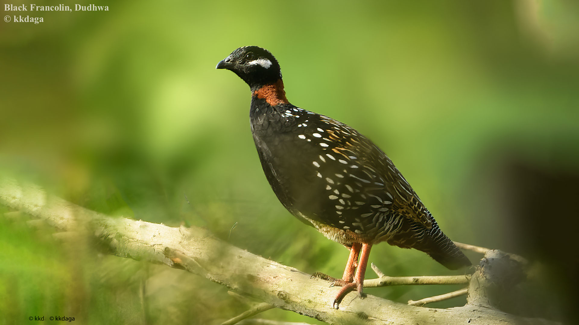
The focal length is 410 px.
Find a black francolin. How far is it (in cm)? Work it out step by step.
Location: (334, 176)
Edges: (223, 60), (450, 268)
Size in the image = sqrt((450 - 223)^2 + (268 - 60)^2) = 308 px
True size ≈ 31.0 cm
Distance from the camera = focal length * true size / size in the image = 410 * 31.0 / 308 = 41.3 cm
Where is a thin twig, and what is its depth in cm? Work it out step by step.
Location: (413, 279)
Edges: (365, 280), (469, 280)
Size in the image = 469 - 365 = 104 px
True size ≈ 10.5 cm
Distance from the camera = focal length * true size / size in the image = 410 * 10.5 / 104 = 41.4 cm
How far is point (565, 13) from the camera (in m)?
0.34
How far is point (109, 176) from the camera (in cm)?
44.3
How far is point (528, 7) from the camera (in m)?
0.35
